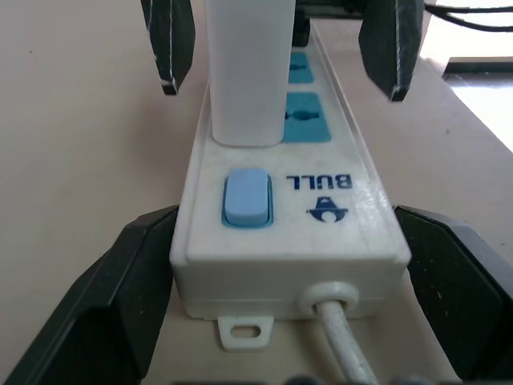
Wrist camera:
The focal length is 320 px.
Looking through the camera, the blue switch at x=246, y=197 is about 85mm away.
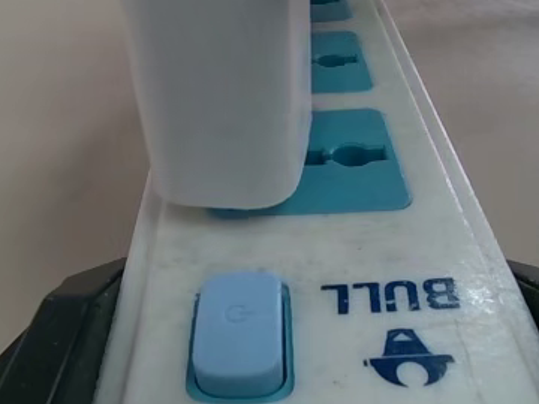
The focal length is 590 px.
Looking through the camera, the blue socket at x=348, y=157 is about 109mm away.
